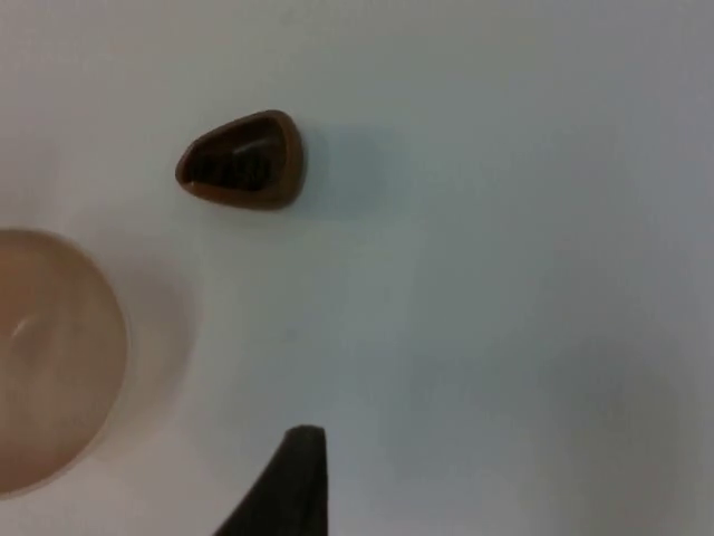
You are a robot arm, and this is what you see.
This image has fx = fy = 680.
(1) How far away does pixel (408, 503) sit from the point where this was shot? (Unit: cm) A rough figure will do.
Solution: 40 centimetres or so.
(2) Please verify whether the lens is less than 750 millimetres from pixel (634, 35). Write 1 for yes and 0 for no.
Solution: 1
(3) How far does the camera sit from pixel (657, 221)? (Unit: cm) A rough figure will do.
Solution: The depth is 43 centimetres.
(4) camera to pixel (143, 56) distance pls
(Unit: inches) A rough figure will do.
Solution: Pixel (143, 56) sits about 22 inches away.
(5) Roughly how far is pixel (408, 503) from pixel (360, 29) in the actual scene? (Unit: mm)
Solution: I'd say 352 millimetres.
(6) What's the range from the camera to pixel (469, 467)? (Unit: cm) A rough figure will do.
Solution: Approximately 40 centimetres.
